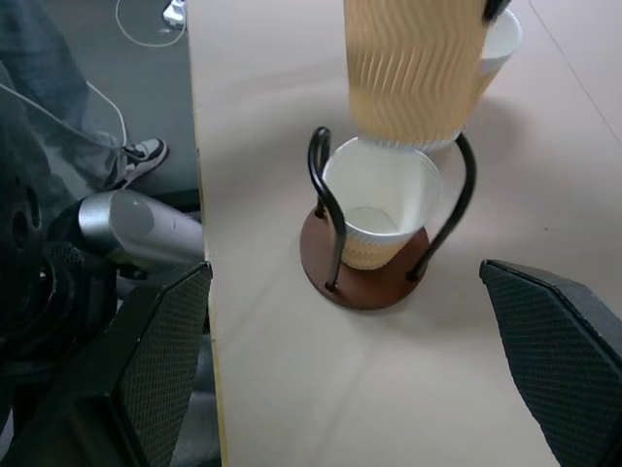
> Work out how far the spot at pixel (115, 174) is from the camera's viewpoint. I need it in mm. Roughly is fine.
1123 millimetres.
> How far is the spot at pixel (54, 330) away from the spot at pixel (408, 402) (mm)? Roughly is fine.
307 millimetres.
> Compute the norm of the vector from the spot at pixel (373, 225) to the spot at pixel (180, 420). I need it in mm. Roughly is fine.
263 millimetres.
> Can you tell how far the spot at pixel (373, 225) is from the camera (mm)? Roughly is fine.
324 millimetres.
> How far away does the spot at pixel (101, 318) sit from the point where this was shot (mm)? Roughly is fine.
380 millimetres.
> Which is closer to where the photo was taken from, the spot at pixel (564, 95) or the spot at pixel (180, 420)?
The spot at pixel (180, 420).
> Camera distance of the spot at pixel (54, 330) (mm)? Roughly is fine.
338 millimetres.
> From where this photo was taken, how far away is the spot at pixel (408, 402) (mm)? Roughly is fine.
276 millimetres.
